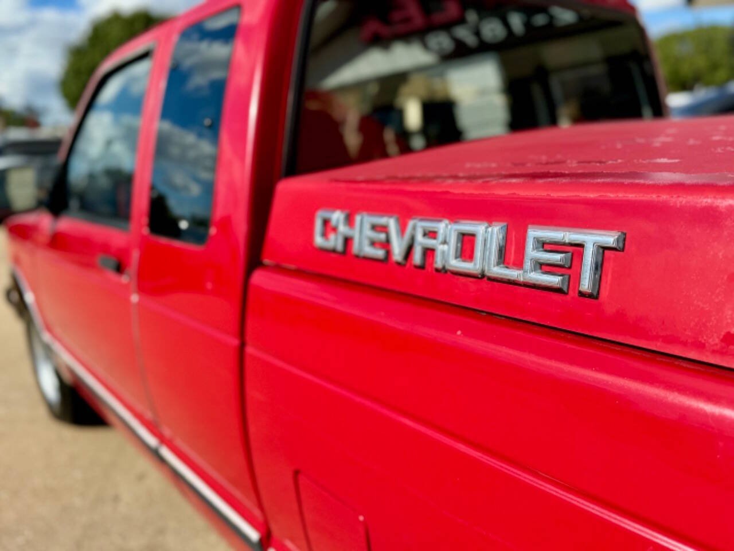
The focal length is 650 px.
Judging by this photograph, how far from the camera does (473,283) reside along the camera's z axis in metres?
1.06

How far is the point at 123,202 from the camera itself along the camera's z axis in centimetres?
239

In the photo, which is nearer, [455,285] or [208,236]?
[455,285]

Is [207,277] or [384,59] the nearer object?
[207,277]

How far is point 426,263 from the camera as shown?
3.71 feet

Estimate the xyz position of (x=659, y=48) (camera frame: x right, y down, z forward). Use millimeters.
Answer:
(26906, -20886, 59781)

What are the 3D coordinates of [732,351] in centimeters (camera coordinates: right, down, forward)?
(44, 9, 78)

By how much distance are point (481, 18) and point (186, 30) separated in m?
1.81

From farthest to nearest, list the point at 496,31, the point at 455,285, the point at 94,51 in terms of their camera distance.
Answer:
the point at 94,51 > the point at 496,31 > the point at 455,285

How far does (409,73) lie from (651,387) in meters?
5.99

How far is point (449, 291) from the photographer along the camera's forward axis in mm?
1096

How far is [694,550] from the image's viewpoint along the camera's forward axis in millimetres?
786

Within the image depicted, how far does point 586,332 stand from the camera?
0.92 metres

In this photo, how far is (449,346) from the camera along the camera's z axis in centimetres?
104

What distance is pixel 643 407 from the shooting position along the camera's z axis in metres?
0.82

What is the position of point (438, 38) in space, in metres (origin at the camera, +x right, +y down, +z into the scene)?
(0.45, -1.48, 4.07)

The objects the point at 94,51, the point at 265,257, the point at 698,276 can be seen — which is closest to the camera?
the point at 698,276

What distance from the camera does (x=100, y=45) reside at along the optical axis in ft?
132

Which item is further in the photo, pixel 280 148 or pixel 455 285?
pixel 280 148

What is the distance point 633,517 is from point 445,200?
0.56m

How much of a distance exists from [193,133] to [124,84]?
780mm

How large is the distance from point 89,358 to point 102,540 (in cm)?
74

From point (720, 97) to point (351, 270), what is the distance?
1074 centimetres
